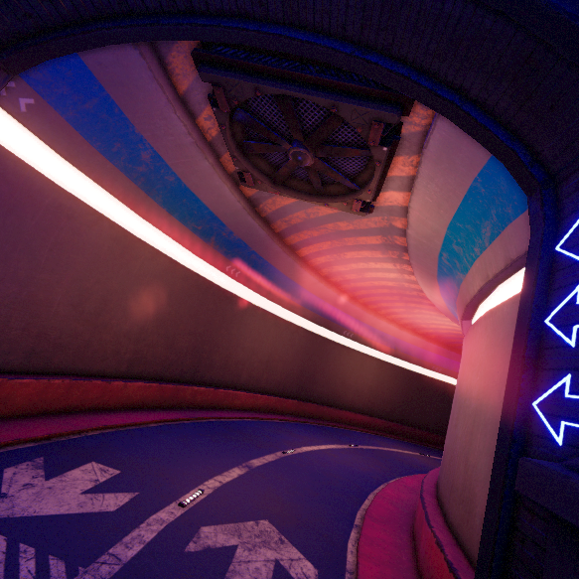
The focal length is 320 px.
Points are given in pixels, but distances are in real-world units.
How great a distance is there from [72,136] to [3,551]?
10.7 m

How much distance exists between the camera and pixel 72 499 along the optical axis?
7.40m

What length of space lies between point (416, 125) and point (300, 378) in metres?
24.0

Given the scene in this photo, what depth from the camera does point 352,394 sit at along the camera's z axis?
3346 cm

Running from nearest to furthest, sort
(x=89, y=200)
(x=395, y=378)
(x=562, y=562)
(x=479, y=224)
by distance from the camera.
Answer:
(x=562, y=562)
(x=479, y=224)
(x=89, y=200)
(x=395, y=378)

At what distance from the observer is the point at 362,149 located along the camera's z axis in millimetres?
9929

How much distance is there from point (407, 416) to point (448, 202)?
33.6 m

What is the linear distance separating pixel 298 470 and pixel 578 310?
1276 centimetres

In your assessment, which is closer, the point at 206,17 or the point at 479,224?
the point at 206,17

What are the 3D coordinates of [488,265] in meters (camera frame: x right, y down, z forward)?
(6.00, -0.70, 9.39)

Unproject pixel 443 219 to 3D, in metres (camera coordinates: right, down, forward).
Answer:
(5.28, -2.35, 10.77)

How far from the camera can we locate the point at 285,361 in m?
27.5

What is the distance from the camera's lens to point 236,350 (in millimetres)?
22923

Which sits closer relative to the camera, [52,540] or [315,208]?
[52,540]

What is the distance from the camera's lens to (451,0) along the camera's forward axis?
557 centimetres

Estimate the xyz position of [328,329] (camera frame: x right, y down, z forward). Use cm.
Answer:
(383, 394, 3079)

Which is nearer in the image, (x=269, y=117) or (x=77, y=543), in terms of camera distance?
(x=77, y=543)

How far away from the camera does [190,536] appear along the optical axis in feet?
23.7

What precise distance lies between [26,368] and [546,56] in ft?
52.6

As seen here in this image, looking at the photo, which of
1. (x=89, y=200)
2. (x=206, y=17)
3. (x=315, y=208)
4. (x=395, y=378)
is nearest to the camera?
(x=206, y=17)

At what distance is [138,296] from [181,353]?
4809 mm

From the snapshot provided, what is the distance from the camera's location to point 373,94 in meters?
7.94

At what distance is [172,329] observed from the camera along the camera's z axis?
58.2 feet
